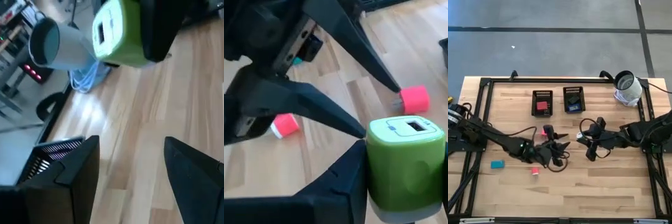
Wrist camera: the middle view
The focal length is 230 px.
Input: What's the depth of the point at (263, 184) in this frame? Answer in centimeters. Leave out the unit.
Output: 34.2
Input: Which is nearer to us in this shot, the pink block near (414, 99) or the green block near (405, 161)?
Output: green block
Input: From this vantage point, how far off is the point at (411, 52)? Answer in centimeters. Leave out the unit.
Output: 43.5
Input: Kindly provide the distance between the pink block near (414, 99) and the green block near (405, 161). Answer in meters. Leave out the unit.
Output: 0.265
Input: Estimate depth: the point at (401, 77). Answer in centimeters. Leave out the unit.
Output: 40.0
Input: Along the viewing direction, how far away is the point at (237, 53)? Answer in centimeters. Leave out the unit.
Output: 16.1
